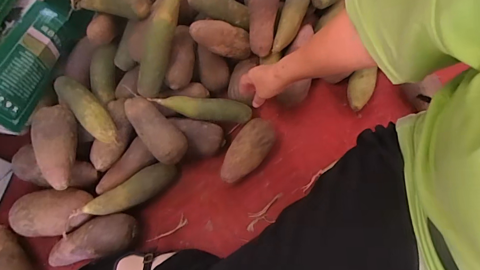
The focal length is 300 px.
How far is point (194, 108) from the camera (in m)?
0.661
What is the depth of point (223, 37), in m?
0.665
